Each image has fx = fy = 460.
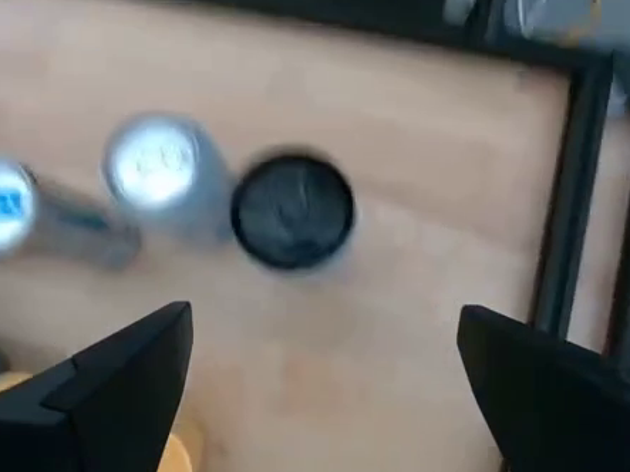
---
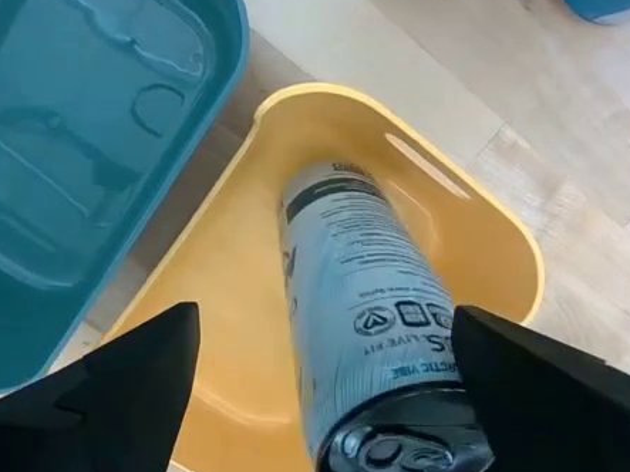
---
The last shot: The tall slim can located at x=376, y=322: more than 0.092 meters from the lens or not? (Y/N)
Y.
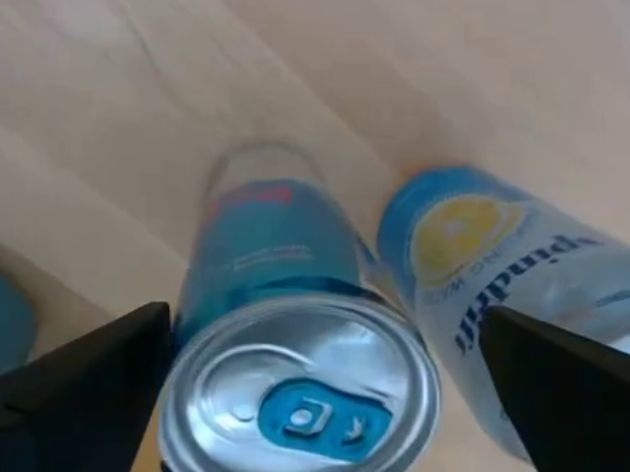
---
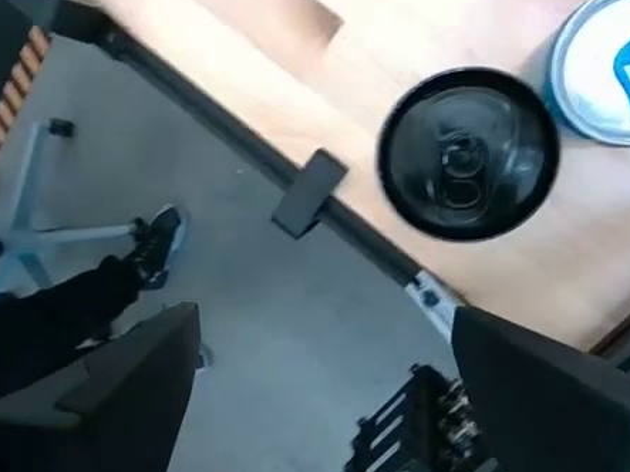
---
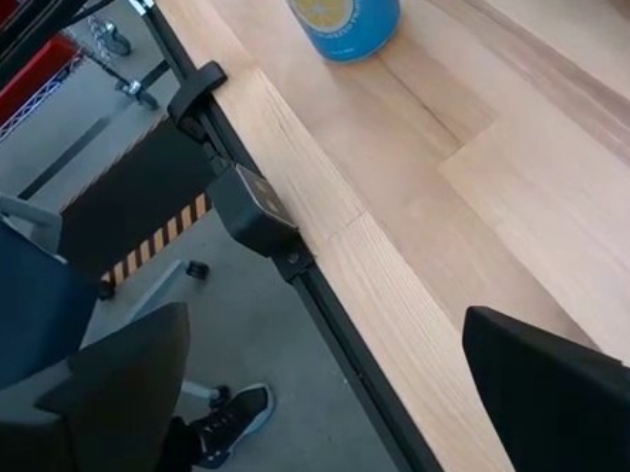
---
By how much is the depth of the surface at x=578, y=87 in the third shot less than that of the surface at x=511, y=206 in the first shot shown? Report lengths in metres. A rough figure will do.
0.14 meters.
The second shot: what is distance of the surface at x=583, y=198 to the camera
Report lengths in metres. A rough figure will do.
0.27 meters.
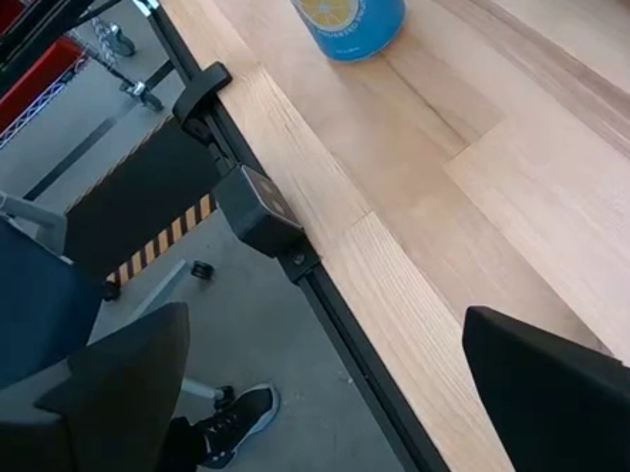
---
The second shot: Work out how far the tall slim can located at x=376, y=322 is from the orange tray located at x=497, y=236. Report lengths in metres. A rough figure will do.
0.11 meters.
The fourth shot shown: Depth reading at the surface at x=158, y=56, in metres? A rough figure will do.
0.33 meters.
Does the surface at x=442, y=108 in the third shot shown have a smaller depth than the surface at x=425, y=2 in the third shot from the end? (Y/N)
Y.
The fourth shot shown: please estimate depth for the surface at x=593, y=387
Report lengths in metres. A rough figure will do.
0.07 meters.
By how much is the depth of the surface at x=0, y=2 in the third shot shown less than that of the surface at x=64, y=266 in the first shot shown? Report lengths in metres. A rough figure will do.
0.19 meters.
